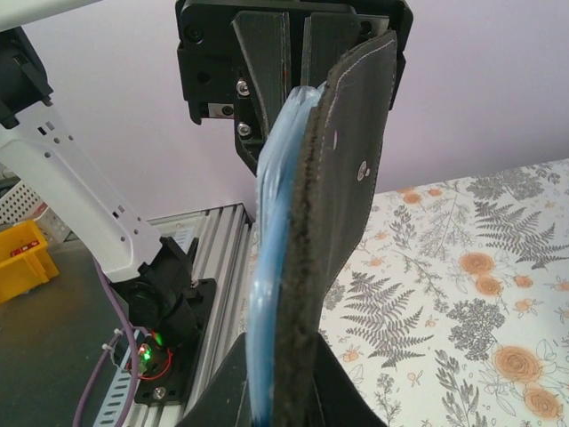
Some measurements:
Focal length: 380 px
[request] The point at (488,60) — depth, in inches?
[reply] approximately 23.3 in
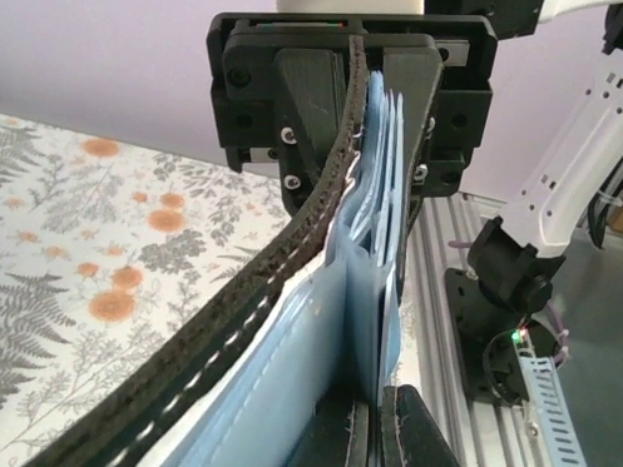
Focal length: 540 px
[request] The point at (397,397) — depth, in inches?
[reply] approximately 3.3 in
